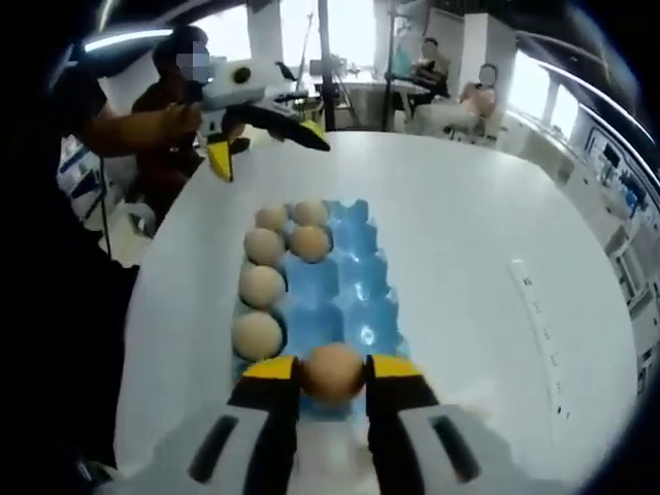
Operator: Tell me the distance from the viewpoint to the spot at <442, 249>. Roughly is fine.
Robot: Around 26 cm.
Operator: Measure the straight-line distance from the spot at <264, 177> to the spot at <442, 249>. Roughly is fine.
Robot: Around 32 cm.
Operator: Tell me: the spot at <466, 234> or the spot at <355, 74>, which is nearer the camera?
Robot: The spot at <466, 234>.
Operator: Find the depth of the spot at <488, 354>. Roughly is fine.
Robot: Around 17 cm.
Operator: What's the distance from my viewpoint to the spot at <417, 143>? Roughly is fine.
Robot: Around 48 cm.
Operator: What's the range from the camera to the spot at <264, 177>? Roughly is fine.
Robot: Around 37 cm.
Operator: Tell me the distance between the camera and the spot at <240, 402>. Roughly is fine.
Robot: Around 6 cm.
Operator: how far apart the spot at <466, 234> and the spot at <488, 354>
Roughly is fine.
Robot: Around 18 cm.
